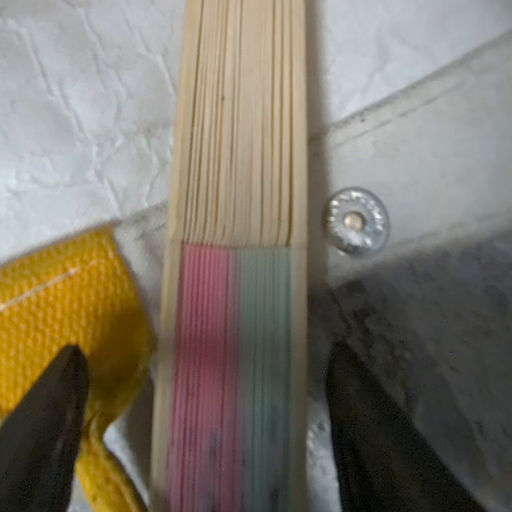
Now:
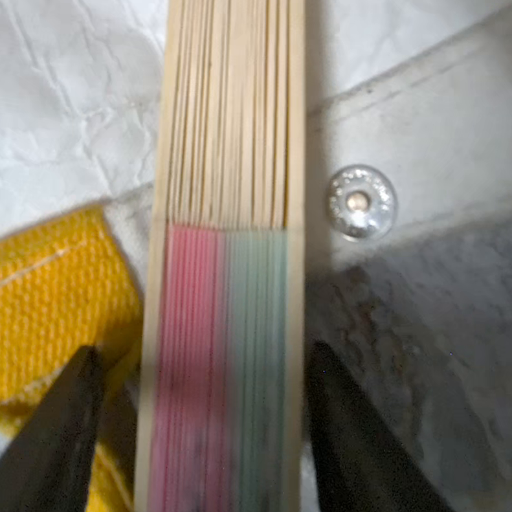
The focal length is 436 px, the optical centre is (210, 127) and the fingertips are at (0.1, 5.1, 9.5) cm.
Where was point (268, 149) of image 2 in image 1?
[275, 174]
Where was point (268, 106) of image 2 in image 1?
[275, 135]
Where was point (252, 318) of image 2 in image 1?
[260, 327]
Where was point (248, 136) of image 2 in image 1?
[257, 163]
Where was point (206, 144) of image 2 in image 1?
[219, 171]
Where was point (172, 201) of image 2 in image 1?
[188, 222]
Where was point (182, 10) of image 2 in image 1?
[198, 49]
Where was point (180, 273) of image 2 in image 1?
[195, 287]
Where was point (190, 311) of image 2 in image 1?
[204, 323]
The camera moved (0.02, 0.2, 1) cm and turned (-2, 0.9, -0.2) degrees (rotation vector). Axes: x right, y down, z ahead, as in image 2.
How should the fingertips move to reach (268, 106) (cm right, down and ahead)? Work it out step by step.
In image 1: (275, 135)
Lens distortion: small, but non-square pixels can throw off triangulation
Estimated depth ~ 8.4 cm
Right of the camera = (x - centre x) * depth / focal length = (268 - 210) * 8.4 / 436 = 1.1 cm
Down from the camera = (y - centre y) * depth / focal length = (106 - 127) * 8.4 / 436 = -0.4 cm
Offset = (right, down, depth) - fingertips = (1.1, -0.4, 8.4) - (0.1, 5.1, 9.5) = (1.0, -5.5, -1.1) cm
If I closed now, would that point be between the fingertips? no
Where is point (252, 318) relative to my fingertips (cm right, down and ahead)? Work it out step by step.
In image 1: (260, 327)
Lens distortion: small
With the camera's turn undone = (260, 327) rotated by (2, -0.9, 0.2) degrees = (252, 309)
Shift in y = 309 - 318 = -9 px, too small to triangulate
Estimated depth ~ 7.8 cm
Right of the camera ~ 0.7 cm
Down from the camera ~ 3.2 cm
Offset = (right, down, depth) - fingertips = (0.7, 3.2, 7.8) - (0.1, 5.1, 9.5) = (0.6, -1.9, -1.7) cm
If I closed now, would that point be between the fingertips? no
